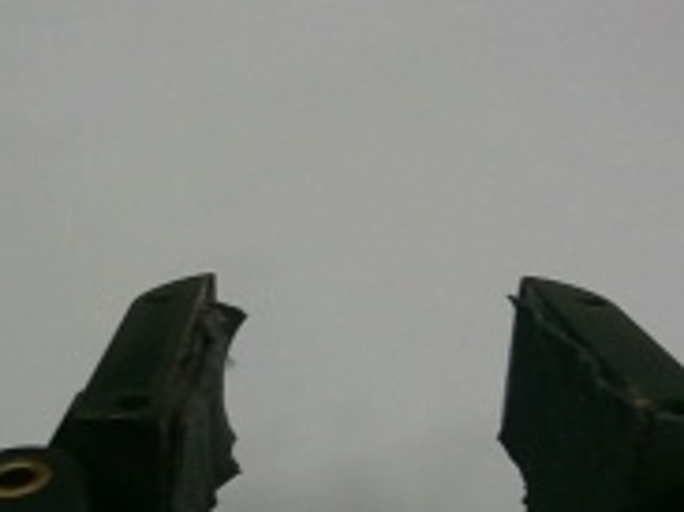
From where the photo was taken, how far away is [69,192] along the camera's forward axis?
0.739 feet

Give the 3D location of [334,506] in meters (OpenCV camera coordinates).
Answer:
(-0.002, 0.052, 0.163)

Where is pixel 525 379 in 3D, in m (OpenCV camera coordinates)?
(0.023, 0.015, 0.101)

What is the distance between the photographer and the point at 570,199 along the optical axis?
0.241 meters

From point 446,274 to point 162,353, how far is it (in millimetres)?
138

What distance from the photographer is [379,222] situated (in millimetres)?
227

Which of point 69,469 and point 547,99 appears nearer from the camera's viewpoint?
point 69,469

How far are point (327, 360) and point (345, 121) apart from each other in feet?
0.316

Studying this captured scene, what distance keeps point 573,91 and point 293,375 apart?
15.5 centimetres

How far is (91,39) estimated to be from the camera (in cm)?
28.3

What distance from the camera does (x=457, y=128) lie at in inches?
10.29

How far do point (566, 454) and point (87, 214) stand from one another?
0.164m

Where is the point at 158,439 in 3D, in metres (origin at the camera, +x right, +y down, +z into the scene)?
(-0.017, 0.017, 0.073)

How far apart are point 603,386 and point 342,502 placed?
94 millimetres

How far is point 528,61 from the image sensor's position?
0.294 metres

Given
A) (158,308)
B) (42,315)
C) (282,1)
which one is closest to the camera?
(158,308)

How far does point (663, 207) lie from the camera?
0.242 metres

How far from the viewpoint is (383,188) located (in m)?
0.237

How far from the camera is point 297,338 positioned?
0.195m

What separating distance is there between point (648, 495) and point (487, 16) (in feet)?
0.869

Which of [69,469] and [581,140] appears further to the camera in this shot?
[581,140]

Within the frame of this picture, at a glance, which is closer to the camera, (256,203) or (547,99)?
(256,203)

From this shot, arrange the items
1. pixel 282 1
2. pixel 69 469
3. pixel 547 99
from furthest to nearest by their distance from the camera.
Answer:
pixel 282 1 → pixel 547 99 → pixel 69 469
